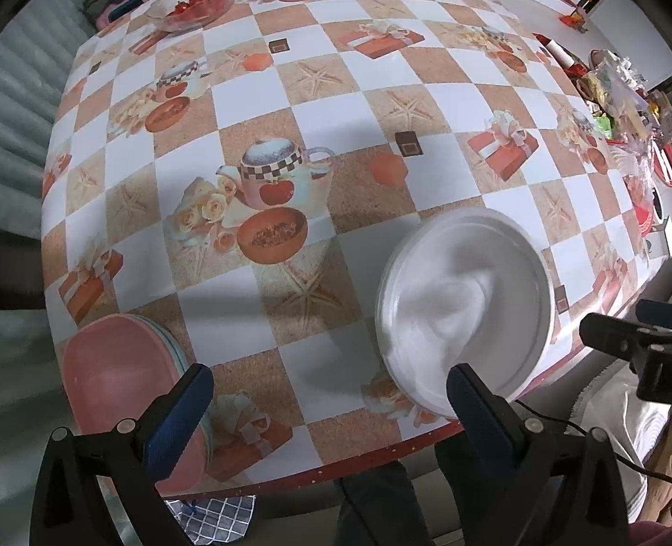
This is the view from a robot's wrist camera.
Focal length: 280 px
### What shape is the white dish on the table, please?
The white dish is round.

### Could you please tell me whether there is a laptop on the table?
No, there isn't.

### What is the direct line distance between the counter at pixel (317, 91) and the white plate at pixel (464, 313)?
220 millimeters

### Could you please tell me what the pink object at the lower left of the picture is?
It is a pink bowl or plate, stacked with other dishes.

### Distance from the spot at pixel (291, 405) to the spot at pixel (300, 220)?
135 millimeters

